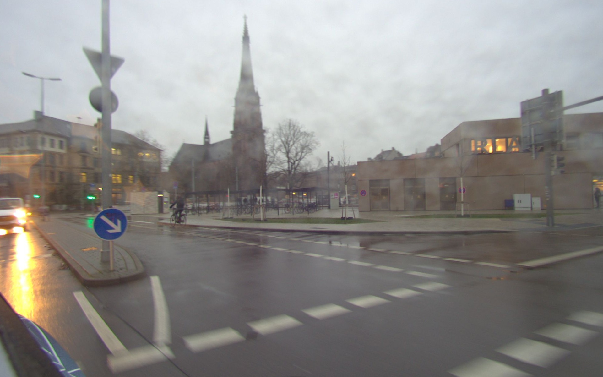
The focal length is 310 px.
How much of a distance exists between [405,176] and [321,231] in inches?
682

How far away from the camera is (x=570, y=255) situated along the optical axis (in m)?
6.99

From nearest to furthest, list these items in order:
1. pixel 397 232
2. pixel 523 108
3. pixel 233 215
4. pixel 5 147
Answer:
pixel 397 232 → pixel 523 108 → pixel 233 215 → pixel 5 147

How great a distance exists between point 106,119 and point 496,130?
28.9m

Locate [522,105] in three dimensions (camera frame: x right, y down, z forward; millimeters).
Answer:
(11374, -4039, 15795)

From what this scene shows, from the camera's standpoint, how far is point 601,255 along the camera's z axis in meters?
6.84

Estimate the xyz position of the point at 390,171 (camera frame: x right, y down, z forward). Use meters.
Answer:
(8.45, -1.41, 28.36)

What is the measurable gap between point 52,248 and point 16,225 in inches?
491

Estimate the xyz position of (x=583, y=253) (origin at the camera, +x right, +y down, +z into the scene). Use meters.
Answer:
(6.53, 1.47, 7.14)

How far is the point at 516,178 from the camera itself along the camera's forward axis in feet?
85.4

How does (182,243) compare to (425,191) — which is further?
(425,191)

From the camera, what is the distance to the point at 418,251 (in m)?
27.7

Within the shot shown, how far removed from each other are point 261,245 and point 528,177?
22.4 metres

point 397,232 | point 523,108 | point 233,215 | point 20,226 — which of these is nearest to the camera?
point 397,232

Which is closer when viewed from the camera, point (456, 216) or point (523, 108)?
point (523, 108)

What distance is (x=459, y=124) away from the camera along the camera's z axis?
27.9m

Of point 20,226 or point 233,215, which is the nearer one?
point 20,226

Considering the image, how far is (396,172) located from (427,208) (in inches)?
159

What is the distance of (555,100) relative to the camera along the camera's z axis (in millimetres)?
14305

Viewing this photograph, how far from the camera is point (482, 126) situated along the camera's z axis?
26618mm

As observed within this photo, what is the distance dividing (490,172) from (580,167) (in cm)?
643

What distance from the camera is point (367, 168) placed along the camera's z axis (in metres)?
28.8

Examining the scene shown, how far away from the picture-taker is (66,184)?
7868cm
